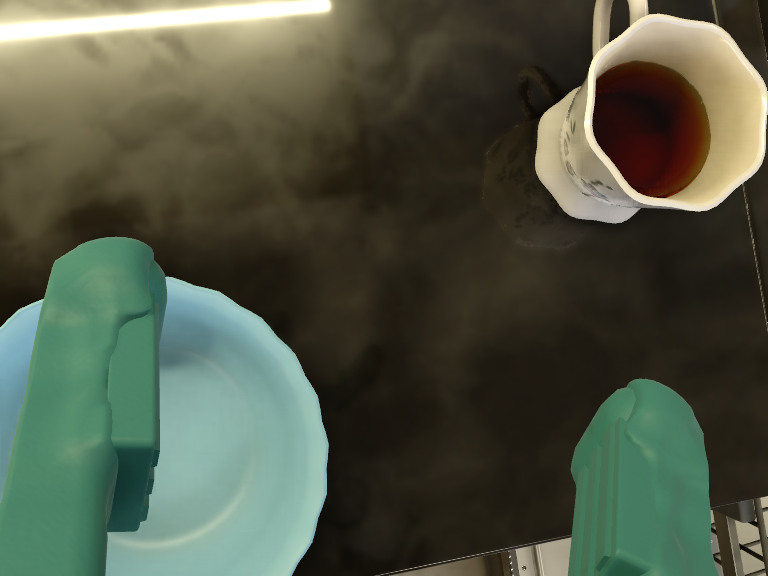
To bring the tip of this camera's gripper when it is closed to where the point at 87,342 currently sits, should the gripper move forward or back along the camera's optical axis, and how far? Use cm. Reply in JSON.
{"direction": "back", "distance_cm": 3.0}

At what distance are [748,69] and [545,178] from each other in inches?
3.26

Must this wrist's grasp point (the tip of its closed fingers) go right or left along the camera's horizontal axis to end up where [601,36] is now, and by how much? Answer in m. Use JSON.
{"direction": "right", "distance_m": 0.084}

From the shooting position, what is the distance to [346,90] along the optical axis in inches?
11.63

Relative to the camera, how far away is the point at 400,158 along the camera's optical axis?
0.30 meters

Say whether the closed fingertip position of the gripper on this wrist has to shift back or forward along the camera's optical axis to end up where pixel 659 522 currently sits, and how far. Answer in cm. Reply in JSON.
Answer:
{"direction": "back", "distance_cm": 2.5}

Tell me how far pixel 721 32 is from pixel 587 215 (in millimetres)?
84

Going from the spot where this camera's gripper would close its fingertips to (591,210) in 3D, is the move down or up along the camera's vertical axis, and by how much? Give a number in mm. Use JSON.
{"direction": "up", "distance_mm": 45}

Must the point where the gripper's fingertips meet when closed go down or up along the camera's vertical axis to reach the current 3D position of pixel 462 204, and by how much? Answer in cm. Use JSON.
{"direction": "up", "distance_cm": 4.7}

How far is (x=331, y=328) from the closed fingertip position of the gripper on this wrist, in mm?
168

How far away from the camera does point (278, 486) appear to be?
26.5 centimetres

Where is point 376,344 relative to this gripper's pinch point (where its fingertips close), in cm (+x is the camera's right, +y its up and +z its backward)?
(-0.3, -1.0, -16.9)

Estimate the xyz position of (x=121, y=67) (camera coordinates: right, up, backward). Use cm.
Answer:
(-10.3, 8.6, -28.3)

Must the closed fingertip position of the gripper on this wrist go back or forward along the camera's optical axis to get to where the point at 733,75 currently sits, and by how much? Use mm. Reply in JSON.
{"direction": "forward", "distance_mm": 136}

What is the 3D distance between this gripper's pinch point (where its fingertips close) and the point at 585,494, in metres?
0.04

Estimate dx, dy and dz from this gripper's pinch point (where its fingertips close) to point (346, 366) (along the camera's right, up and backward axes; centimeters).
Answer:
(-1.5, -1.9, -16.6)

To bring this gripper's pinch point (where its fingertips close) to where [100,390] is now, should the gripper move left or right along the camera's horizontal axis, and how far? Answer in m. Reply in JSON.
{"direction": "left", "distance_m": 0.034}

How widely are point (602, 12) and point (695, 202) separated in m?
0.08

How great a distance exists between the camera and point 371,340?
0.29 m

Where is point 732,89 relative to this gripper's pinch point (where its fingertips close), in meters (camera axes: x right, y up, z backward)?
(0.126, 0.085, -0.139)
